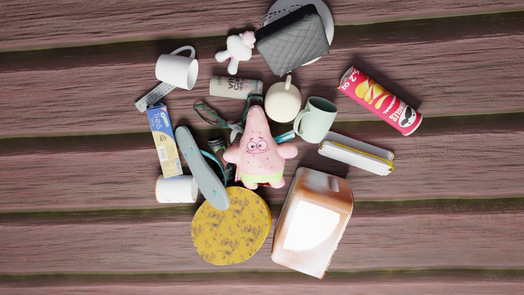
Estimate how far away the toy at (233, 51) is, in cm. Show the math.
Edge pixels: (250, 30), (220, 62)
Physical size across the line of sight ≈ 11.2 cm
Apparent size = √((250 - 220)² + (62 - 30)²) = 44 px
Focal length ≈ 380 px
Distance = focal length × physical size / apparent size = 380 × 11.2 / 44 = 96.7 cm
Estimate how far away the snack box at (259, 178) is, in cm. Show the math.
Edge pixels: (238, 176), (281, 176)
Physical size across the line of sight ≈ 12.5 cm
Apparent size = 281 - 238 = 43 px
Distance = focal length × physical size / apparent size = 380 × 12.5 / 43 = 110.5 cm
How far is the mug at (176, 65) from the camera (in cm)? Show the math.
Edge pixels: (187, 45), (187, 89)
Physical size across the line of sight ≈ 11.5 cm
Apparent size = 89 - 45 = 44 px
Distance = focal length × physical size / apparent size = 380 × 11.5 / 44 = 99.3 cm
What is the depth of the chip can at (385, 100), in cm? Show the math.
Edge pixels: (342, 75), (417, 128)
Physical size across the line of sight ≈ 23.5 cm
Apparent size = √((417 - 342)² + (128 - 75)²) = 92 px
Distance = focal length × physical size / apparent size = 380 × 23.5 / 92 = 97.1 cm
